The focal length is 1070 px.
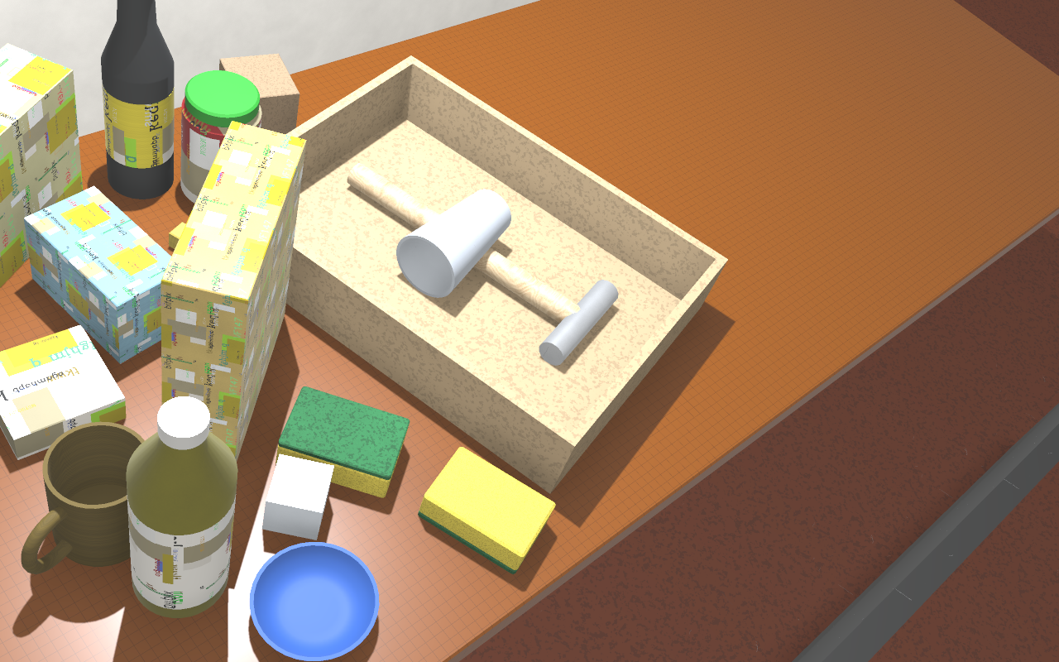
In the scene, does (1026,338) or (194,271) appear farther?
(1026,338)

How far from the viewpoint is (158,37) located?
907 millimetres

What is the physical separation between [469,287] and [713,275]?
238mm

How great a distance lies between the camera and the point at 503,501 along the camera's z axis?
0.86 meters

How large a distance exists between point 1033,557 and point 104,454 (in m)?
1.58

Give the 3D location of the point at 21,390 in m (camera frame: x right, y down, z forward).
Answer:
(-0.391, 0.046, 0.822)

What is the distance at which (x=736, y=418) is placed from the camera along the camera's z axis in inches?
40.51

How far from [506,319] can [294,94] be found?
300 mm

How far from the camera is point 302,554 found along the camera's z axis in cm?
81.1

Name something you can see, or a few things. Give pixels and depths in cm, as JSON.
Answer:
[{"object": "bottle", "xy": [181, 512], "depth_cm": 66.3}, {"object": "box", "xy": [55, 390], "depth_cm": 82.9}]

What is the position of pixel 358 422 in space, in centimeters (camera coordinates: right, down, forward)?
(-14.0, 7.5, 87.5)

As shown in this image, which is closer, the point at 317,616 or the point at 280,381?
the point at 317,616

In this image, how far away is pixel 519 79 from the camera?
4.216ft

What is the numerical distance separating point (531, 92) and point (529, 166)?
191 millimetres

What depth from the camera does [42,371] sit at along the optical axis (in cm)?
83.6

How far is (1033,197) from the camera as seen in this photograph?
1405 millimetres

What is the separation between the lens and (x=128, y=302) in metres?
0.85
